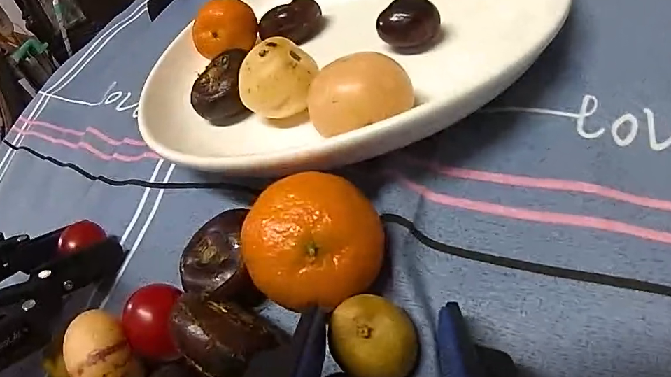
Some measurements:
**If the photo is cropped starting at the lower edge, would the glossy dark fruit seen at (409, 23) be removed before the red tomato seen at (145, 317)?
A) no
B) yes**
A) no

**If the tan fruit seen at (374, 342) stays put and the red tomato seen at (145, 317) is nudged so they separate, which way is the red tomato seen at (145, 317) nudged, right or left, as the camera sees it?
A) right
B) left**
B) left

**A caption banner slides in from one edge of the photo. From which edge, top or bottom, must it come to cover the red tomato seen at (145, 317) before the glossy dark fruit seen at (409, 23)?
A) bottom
B) top**
A) bottom

**In a depth map coloured red for near and blue for far, would the glossy dark fruit seen at (409, 23) be bluer than the tan fruit seen at (374, 342)?
A) yes
B) no**
A) yes

**If someone said the glossy dark fruit seen at (409, 23) is to the right of the red tomato seen at (145, 317) in this photo, would they be right?
A) yes
B) no**
A) yes

